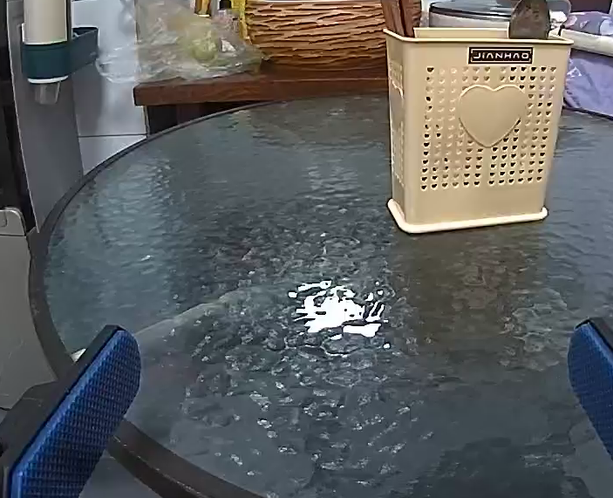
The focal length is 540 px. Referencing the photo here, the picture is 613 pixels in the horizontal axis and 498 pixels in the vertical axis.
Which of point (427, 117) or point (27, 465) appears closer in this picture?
point (27, 465)

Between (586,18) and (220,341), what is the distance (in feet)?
3.455

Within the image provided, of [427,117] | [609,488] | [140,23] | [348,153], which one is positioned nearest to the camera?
[609,488]

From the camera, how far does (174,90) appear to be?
3.231 feet

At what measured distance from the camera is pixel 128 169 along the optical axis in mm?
586

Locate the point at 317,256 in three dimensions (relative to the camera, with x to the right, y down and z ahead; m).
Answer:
(0.009, 0.006, 0.408)

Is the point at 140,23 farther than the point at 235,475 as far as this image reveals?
Yes

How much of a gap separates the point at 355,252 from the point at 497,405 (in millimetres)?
181

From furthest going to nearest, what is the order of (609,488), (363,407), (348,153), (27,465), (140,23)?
1. (140,23)
2. (348,153)
3. (363,407)
4. (609,488)
5. (27,465)

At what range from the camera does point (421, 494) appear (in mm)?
219

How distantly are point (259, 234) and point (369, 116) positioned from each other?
364 millimetres

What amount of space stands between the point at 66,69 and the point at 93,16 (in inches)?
7.81

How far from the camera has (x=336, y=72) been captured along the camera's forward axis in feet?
3.283

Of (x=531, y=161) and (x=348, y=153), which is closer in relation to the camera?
(x=531, y=161)

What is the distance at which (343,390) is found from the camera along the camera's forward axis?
0.930ft

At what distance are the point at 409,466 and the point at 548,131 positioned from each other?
0.293m

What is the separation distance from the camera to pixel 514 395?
0.268m

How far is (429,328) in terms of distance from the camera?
0.326 metres

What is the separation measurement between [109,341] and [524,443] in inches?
8.34

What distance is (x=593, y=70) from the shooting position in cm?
90.4

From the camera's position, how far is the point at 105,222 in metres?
0.471

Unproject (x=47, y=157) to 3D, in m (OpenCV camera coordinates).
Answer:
(-0.515, -0.163, 0.962)

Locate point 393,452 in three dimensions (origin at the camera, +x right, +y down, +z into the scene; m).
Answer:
(0.040, 0.099, 0.244)
